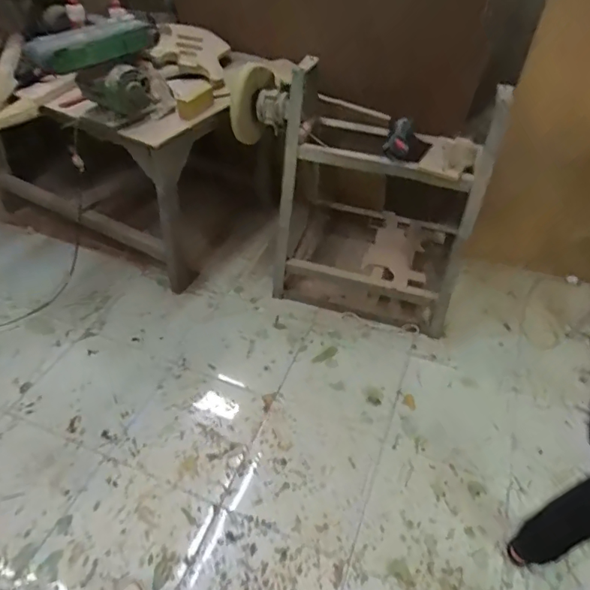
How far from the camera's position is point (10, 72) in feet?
4.894

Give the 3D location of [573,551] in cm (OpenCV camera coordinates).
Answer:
(77.4, 71.1, 129.3)

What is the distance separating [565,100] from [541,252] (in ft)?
2.201

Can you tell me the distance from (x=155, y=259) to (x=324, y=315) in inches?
29.87

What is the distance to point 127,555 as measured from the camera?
1.269m

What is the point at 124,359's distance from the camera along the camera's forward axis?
1.711m

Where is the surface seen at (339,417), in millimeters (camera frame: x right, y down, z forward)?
(155, 427, 1621)

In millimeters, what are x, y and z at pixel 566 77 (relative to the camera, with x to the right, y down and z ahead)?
(1081, -866, 1857)

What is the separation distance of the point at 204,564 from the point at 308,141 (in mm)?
1440

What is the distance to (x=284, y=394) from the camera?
1.669 meters

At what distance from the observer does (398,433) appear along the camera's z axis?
1615 millimetres

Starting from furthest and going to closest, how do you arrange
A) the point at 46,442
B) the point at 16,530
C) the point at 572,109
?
the point at 572,109 > the point at 46,442 > the point at 16,530

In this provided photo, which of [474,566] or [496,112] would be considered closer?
[474,566]

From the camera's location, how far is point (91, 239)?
197.2 cm

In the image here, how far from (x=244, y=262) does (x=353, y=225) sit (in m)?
0.562

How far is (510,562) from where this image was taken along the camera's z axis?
131.5 cm

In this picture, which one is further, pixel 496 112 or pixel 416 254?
pixel 416 254

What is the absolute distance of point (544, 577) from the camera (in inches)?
51.26

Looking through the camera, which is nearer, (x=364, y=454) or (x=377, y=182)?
(x=364, y=454)

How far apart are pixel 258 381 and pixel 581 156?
66.45 inches

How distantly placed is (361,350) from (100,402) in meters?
0.961

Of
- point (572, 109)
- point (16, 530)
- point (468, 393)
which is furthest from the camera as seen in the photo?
point (572, 109)

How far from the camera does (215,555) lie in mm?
1281
